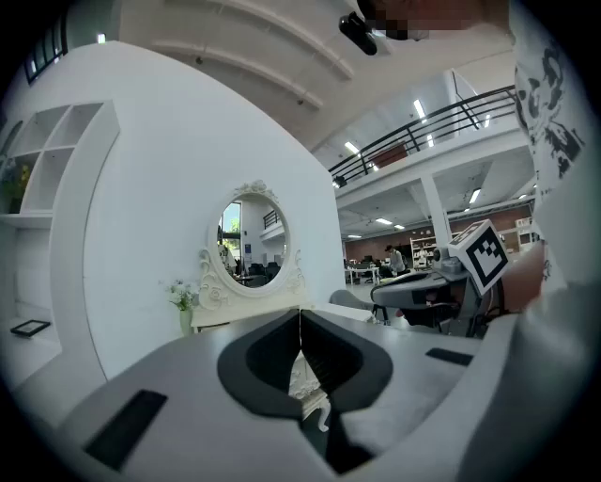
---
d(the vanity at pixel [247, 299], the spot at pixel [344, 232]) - 4544 mm
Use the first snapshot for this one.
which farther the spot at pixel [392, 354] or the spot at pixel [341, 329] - The spot at pixel [341, 329]
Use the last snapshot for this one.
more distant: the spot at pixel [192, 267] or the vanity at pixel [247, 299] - The vanity at pixel [247, 299]
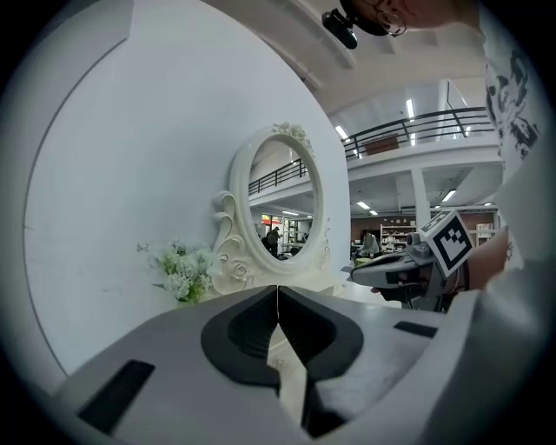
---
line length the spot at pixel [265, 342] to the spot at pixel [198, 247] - 260 mm
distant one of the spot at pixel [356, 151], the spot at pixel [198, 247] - The spot at pixel [356, 151]
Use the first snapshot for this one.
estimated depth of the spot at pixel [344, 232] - 4844 mm
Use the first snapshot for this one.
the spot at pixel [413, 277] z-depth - 185 mm
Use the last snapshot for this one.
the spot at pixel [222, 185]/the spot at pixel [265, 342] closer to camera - The spot at pixel [265, 342]
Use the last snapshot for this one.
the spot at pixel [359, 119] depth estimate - 2870 mm
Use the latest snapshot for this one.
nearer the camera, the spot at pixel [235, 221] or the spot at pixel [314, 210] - The spot at pixel [235, 221]
